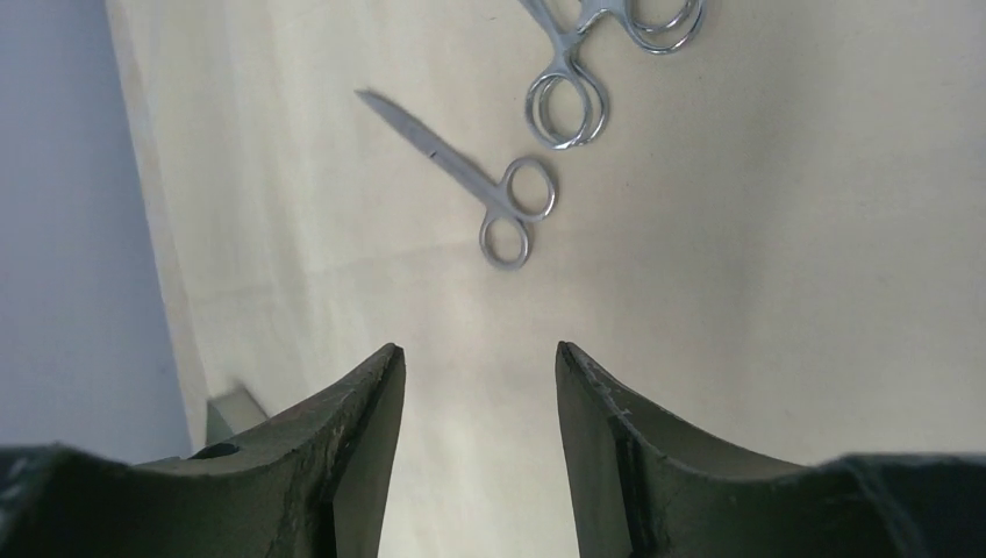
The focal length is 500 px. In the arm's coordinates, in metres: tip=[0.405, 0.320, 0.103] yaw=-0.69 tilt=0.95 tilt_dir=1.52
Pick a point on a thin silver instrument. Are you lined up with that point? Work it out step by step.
Thin silver instrument: at (494, 192)
Going straight down, the gripper lands at: (598, 310)
Error right in the image ≈ -0.052 m
Error up in the image ≈ 0.048 m
Image right, in the arm's axes = (cos(yaw), sin(yaw)) = (cos(-0.69), sin(-0.69)) = (0.771, -0.637)
Image up, in the arm's axes = (-sin(yaw), cos(yaw)) = (0.637, 0.771)
Move = error right * image right + error up * image up = -0.052 * (0.771, -0.637) + 0.048 * (0.637, 0.771) = (-0.010, 0.070) m
Goal = tip + move = (0.405, 0.320) + (-0.010, 0.070) = (0.395, 0.390) m
Distance to move = sqrt((-0.010)^2 + 0.070^2) = 0.071 m
Lined up (within 0.02 m)? 0.071 >= 0.02, so no
